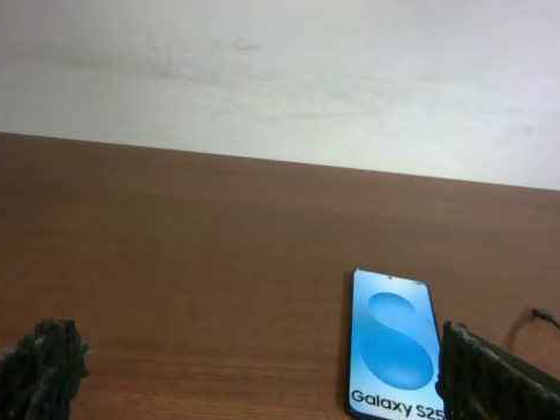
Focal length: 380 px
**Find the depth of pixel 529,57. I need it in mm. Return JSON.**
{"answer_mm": 548}

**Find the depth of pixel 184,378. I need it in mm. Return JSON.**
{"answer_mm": 268}

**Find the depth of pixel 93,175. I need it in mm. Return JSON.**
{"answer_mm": 515}

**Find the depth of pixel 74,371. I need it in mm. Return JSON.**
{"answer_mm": 90}

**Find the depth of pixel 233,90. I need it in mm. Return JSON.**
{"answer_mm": 577}

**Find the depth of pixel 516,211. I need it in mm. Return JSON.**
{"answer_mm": 565}

